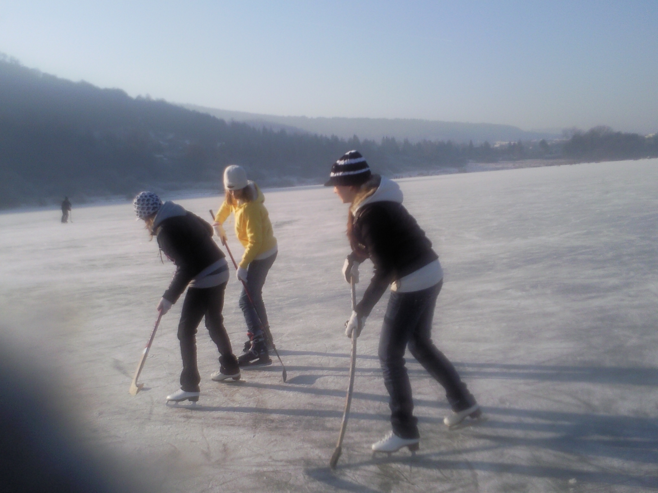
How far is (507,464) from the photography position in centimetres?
256

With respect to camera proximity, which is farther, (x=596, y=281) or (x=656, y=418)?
(x=596, y=281)

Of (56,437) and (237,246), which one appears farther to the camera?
(237,246)

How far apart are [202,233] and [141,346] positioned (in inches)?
79.1

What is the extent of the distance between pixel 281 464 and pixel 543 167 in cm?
6199

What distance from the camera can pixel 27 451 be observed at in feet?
9.83

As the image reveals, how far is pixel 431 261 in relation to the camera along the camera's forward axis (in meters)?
2.61

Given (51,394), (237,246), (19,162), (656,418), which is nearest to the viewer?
(656,418)

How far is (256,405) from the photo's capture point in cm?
342

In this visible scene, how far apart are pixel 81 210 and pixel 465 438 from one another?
35743 mm

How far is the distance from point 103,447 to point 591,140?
245ft

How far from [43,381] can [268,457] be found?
2.34 metres

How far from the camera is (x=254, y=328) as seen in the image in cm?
417

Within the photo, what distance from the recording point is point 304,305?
5.74m

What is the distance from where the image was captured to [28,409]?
359 centimetres

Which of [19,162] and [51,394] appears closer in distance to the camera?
[51,394]

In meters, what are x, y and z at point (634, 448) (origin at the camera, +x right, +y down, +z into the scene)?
(1.56, 1.04, 2.59)

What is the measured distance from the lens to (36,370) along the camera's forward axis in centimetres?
433

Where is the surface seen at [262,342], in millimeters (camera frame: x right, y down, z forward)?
(-551, 798, 4184)

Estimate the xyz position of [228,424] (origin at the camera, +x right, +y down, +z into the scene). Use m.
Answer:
(-0.63, 1.12, 3.17)

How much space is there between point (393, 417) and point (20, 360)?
3.70 metres

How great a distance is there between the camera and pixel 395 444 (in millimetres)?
2676

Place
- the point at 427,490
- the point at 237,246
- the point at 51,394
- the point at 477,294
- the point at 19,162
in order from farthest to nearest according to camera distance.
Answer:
the point at 19,162, the point at 237,246, the point at 477,294, the point at 51,394, the point at 427,490
